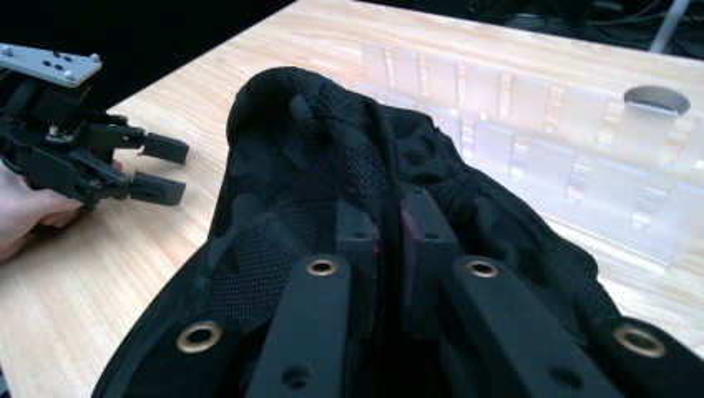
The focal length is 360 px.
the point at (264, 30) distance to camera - 572 millimetres
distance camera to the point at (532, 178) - 246 millimetres
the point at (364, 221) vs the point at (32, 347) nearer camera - the point at (364, 221)
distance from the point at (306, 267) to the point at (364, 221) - 23 millimetres
